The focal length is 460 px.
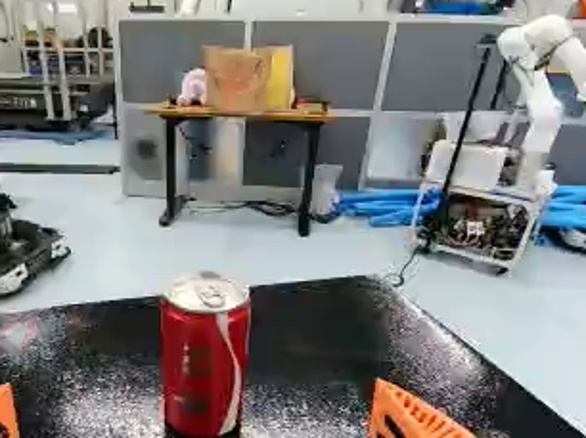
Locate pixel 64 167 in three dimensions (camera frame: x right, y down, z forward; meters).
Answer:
(-2.118, -0.504, 4.054)

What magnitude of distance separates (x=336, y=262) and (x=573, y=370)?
113.2cm

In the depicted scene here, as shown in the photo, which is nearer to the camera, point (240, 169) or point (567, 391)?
point (567, 391)

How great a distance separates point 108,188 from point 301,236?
5.579 ft

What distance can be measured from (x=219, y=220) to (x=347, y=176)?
95.4 cm

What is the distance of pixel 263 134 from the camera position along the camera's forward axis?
3220 mm

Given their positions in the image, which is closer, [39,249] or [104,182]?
[39,249]

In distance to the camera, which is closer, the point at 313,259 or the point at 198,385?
the point at 198,385

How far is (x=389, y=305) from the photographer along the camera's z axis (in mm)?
511

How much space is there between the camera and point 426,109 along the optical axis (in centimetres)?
328.4

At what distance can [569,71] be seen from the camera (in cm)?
259.4

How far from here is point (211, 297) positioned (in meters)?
0.27

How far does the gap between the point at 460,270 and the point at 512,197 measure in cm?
42.8

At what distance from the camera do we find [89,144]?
16.307ft

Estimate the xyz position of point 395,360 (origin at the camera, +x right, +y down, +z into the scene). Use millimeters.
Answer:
(87, 124, 410)

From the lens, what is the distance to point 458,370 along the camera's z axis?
40.8cm

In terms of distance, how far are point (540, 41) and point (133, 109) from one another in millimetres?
2264

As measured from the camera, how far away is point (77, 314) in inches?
16.22

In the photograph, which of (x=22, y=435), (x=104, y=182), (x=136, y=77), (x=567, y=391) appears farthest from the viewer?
(x=104, y=182)

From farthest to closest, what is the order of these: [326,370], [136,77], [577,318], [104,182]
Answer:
[104,182]
[136,77]
[577,318]
[326,370]

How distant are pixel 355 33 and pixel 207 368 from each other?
3048 mm

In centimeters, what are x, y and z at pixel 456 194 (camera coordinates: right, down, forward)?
(86.6, -11.3, 281.2)

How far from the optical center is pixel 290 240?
286.9cm
